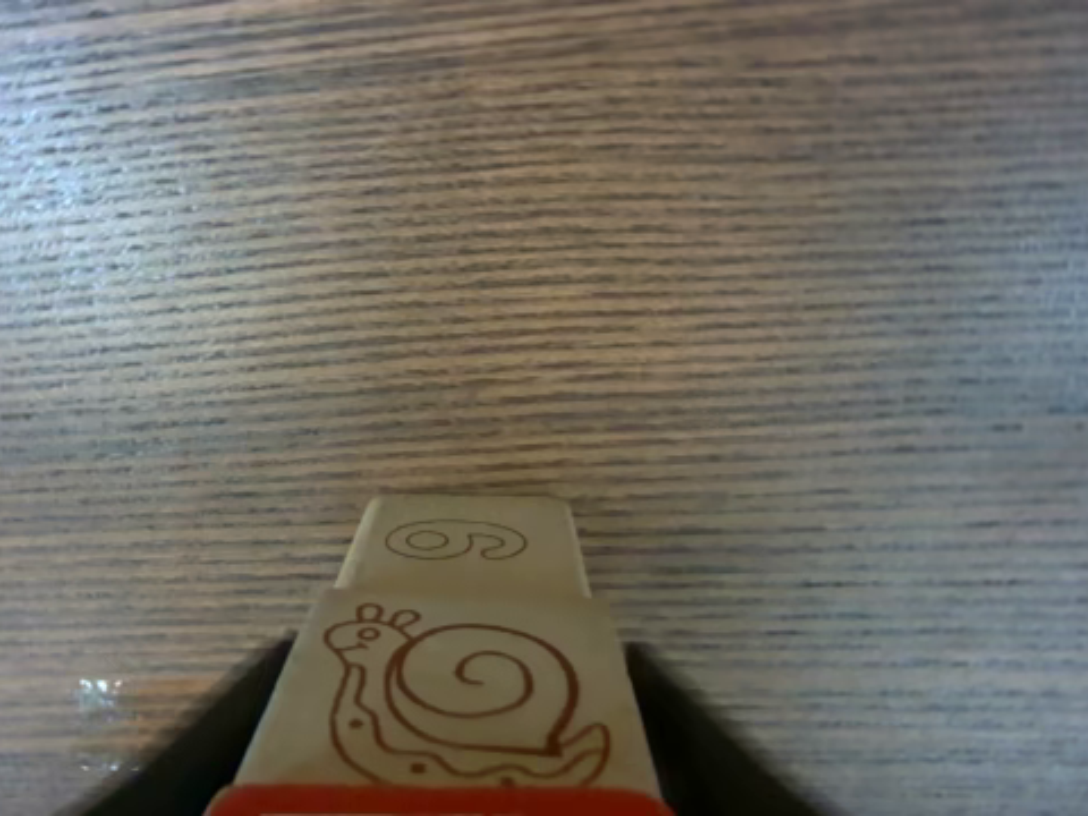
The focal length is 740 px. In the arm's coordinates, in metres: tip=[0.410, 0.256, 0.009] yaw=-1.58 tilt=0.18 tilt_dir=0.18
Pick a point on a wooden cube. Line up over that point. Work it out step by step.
Wooden cube: pixel (470, 545)
Where the gripper would land: (462, 596)
Gap right in the image ~ 0.002 m
Gap up in the image ~ 0.017 m
Image right, in the arm's axes = (cos(yaw), sin(yaw)) = (cos(-1.58), sin(-1.58)) = (-0.009, -1.000)
Image up, in the arm's axes = (-sin(yaw), cos(yaw)) = (1.000, -0.009)
Move = gap right * image right + gap up * image up = 0.002 * (-0.009, -1.000) + 0.017 * (1.000, -0.009) = (0.017, -0.002) m
New position = tip + move = (0.410, 0.256) + (0.017, -0.002) = (0.427, 0.254) m
Length of the move = sqrt(0.017**2 + (-0.002)**2) = 0.017 m
Lined up before the move (within 0.02 m)? 0.017 < 0.02, so yes
